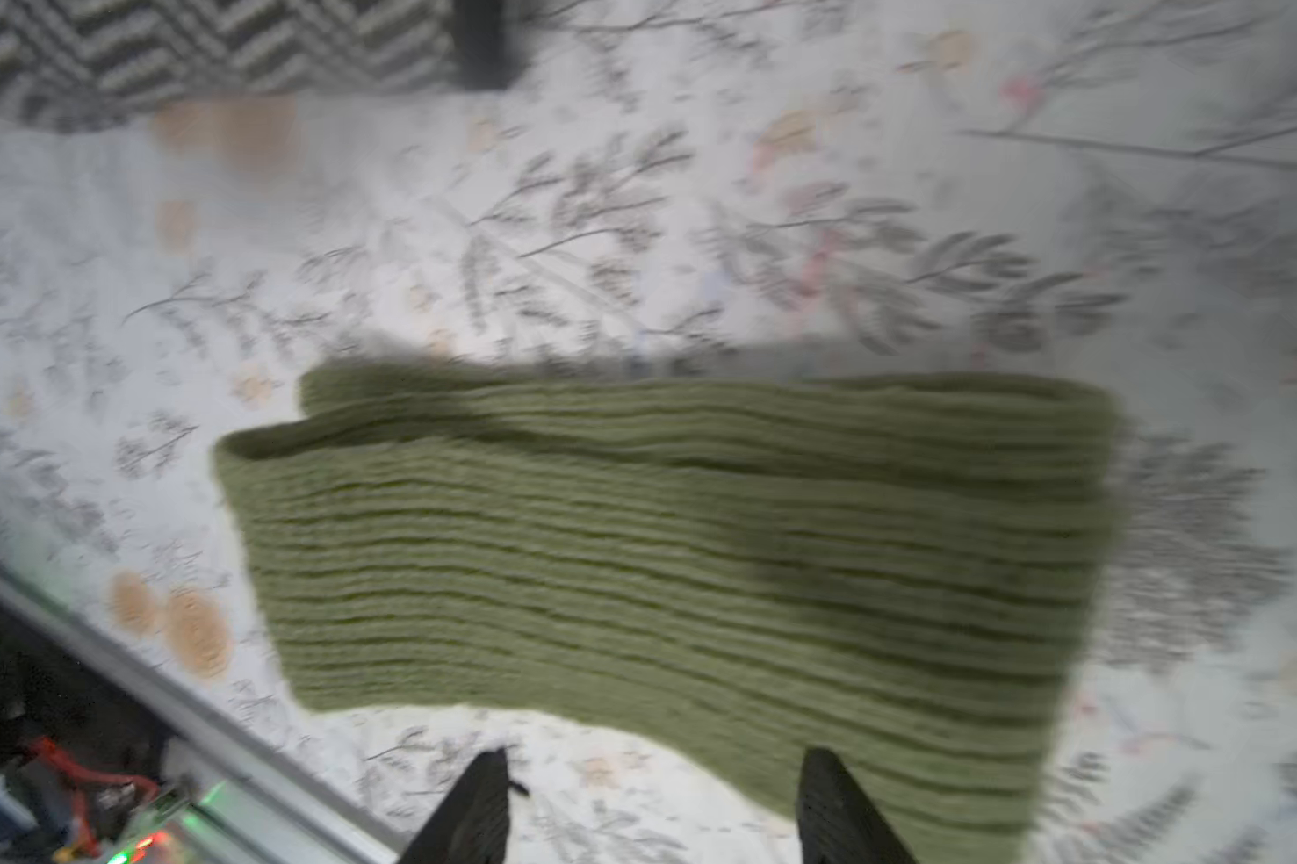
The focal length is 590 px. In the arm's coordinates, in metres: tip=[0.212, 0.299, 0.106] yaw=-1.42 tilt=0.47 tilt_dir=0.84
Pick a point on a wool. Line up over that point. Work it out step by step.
Wool: pixel (745, 572)
Going straight down, the gripper lands at: (729, 630)
Error right in the picture ~ 0.004 m
Error up in the picture ~ 0.014 m
Picture right, in the arm's axes = (cos(yaw), sin(yaw)) = (cos(-1.42), sin(-1.42)) = (0.150, -0.989)
Picture up, in the arm's axes = (-sin(yaw), cos(yaw)) = (0.989, 0.150)
Move = error right * picture right + error up * picture up = 0.004 * (0.150, -0.989) + 0.014 * (0.989, 0.150) = (0.014, -0.002) m
New position = tip + move = (0.212, 0.299) + (0.014, -0.002) = (0.226, 0.297) m
Length of the move = sqrt(0.014**2 + (-0.002)**2) = 0.014 m
Lined up before the move (within 0.02 m)? 0.014 < 0.02, so yes
